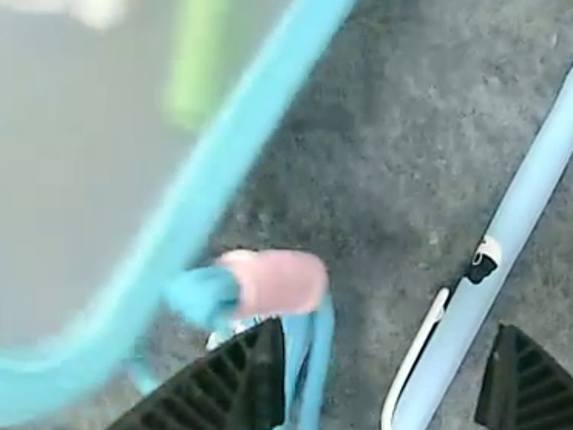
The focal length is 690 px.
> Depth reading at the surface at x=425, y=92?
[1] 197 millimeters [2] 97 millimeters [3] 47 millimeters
1
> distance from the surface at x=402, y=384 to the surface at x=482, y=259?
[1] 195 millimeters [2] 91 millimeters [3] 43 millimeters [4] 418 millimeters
3
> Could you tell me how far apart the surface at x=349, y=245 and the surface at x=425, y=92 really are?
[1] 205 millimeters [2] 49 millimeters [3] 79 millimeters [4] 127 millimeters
2
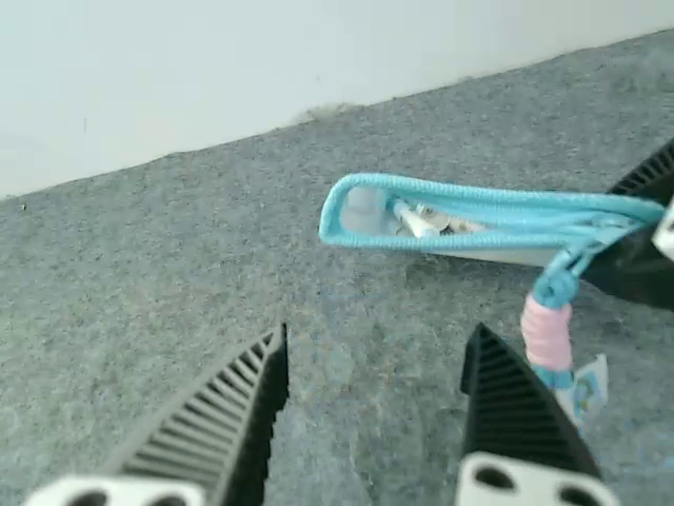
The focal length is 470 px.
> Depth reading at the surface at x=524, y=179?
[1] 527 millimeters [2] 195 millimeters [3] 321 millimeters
3
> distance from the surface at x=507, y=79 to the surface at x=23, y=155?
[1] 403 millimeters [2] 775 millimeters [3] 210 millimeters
1
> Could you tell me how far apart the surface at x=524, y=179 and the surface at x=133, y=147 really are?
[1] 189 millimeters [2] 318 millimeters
2
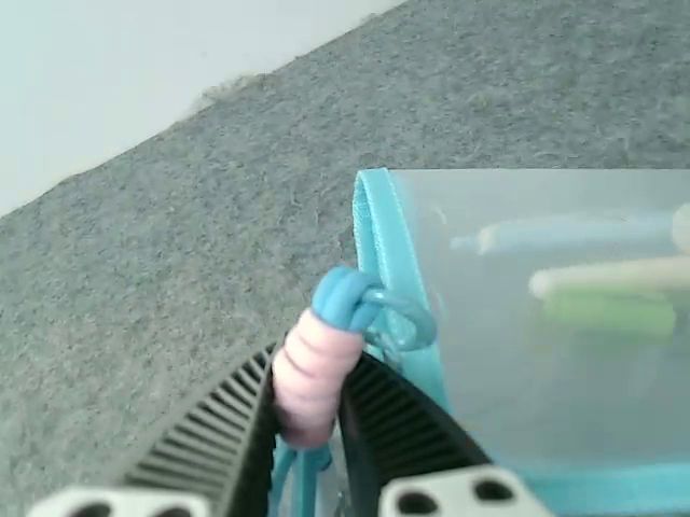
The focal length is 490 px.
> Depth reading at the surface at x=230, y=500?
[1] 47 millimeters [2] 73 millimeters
2
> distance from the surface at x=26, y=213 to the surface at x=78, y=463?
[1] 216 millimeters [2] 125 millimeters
1
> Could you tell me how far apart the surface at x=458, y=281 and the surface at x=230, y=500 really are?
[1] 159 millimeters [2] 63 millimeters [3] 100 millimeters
1
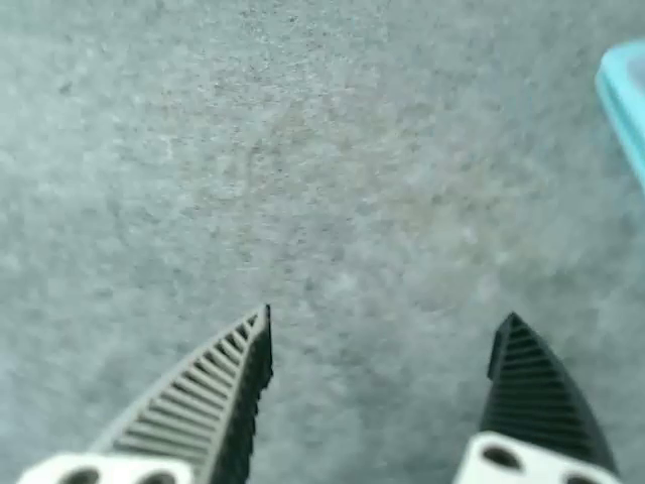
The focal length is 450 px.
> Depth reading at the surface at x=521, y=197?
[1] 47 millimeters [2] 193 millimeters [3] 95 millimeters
2
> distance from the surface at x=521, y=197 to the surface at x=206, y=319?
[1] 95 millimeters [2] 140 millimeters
2
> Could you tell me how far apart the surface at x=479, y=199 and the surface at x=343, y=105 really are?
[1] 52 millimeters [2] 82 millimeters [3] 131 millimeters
2
